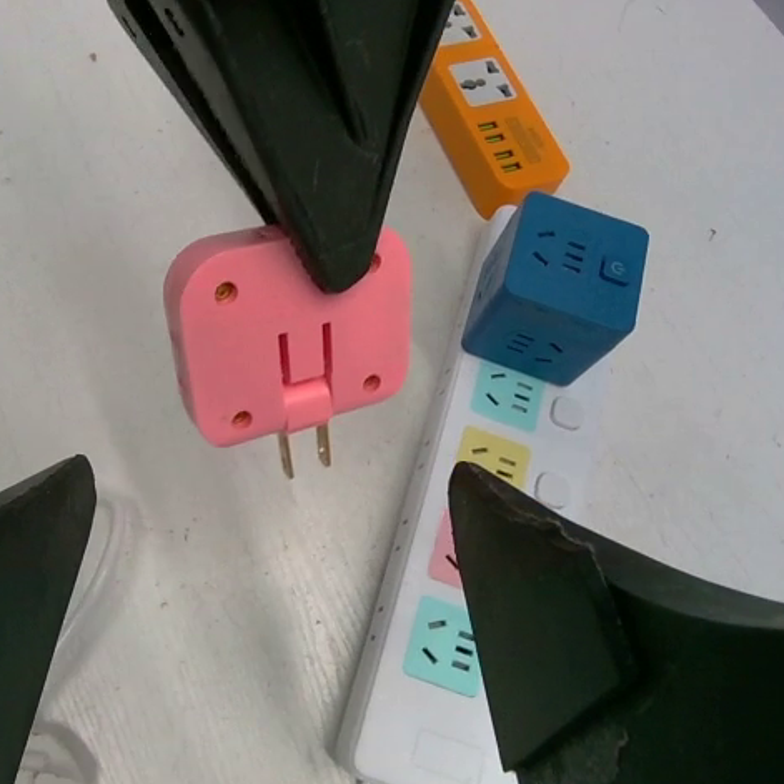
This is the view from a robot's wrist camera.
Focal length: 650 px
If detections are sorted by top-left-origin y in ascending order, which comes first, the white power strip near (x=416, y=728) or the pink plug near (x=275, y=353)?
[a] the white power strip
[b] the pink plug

b

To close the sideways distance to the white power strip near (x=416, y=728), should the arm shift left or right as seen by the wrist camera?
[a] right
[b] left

a

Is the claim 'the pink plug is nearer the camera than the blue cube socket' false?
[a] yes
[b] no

b

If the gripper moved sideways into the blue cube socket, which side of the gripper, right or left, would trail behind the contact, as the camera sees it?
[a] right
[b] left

b

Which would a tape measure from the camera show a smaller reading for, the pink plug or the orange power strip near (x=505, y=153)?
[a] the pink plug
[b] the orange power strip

a

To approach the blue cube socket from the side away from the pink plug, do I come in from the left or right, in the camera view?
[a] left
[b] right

b

